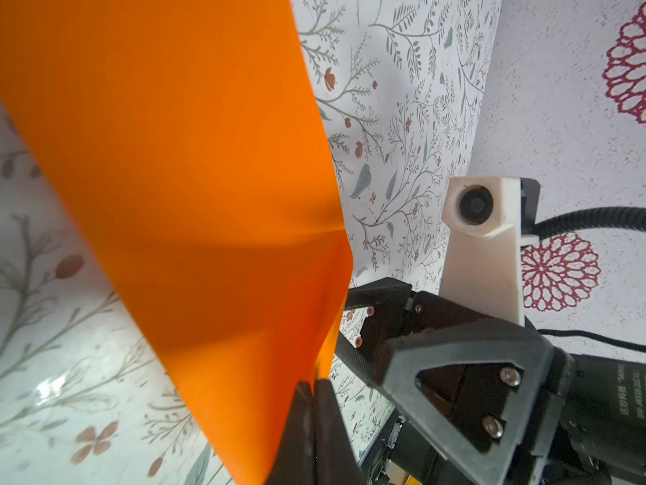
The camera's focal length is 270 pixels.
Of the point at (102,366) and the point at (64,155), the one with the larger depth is the point at (102,366).
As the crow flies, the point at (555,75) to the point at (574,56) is 3.4cm.
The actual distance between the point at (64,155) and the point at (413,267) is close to 38.3cm.
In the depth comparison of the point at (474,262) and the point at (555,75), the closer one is the point at (474,262).
